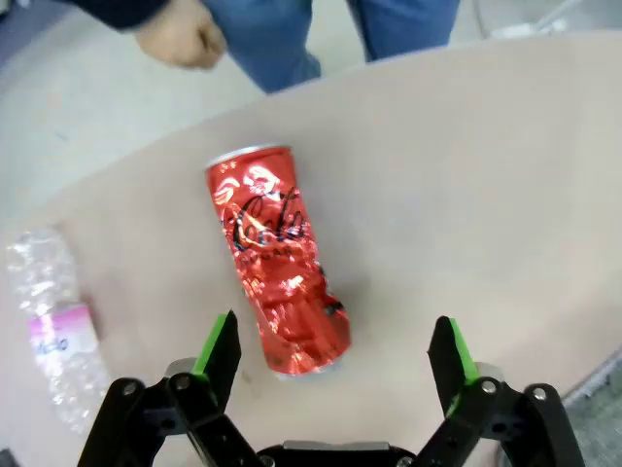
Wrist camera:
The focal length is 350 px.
The straight-line distance between the red can at x=276, y=258 and point x=121, y=421 is 11 cm.
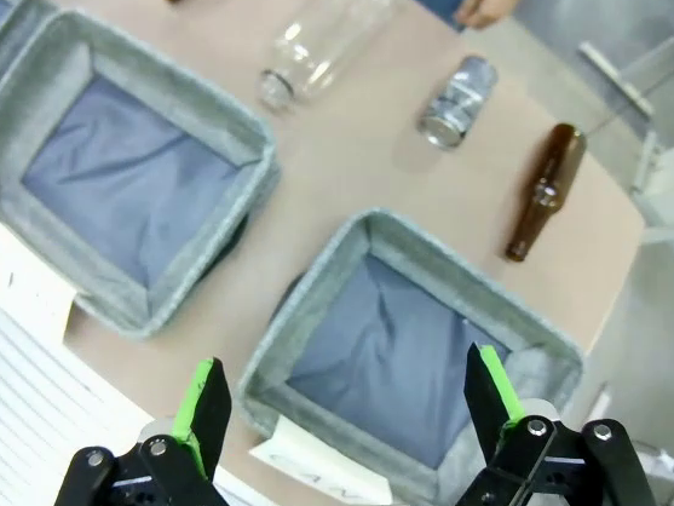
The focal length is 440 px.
The straight-line distance between the black can at x=456, y=102 and the basket at x=426, y=241 is 19 cm.
